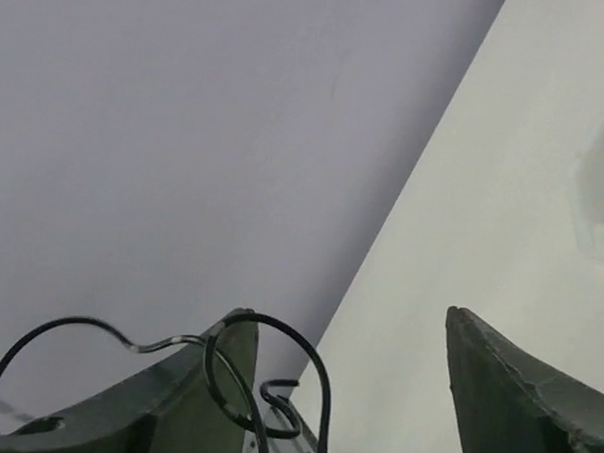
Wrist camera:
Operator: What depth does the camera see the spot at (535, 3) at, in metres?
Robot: 0.700m
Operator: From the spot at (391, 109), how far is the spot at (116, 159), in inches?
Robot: 14.6in
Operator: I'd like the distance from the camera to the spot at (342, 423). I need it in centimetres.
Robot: 62.1cm
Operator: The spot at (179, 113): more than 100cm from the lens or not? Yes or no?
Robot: no
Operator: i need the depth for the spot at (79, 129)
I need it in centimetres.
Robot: 68.3cm
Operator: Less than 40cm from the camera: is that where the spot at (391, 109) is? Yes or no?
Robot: no
